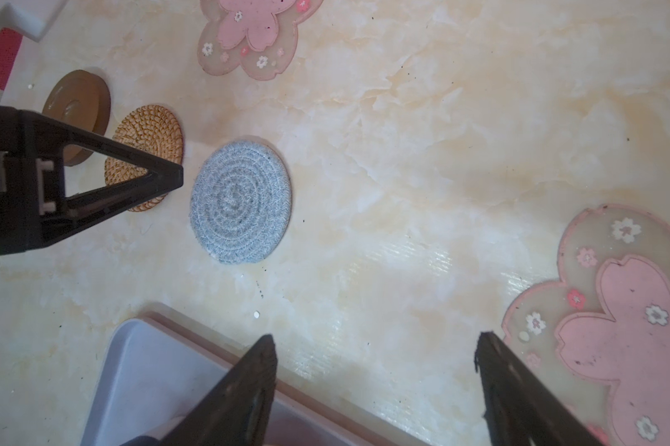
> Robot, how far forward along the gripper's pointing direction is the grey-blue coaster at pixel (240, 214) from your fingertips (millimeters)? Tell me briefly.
The grey-blue coaster: 158mm.
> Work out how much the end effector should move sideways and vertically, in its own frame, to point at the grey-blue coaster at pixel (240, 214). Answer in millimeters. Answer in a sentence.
The gripper should go 122mm left and 45mm down.
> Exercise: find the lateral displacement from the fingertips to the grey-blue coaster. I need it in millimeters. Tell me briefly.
122mm left, roughly.
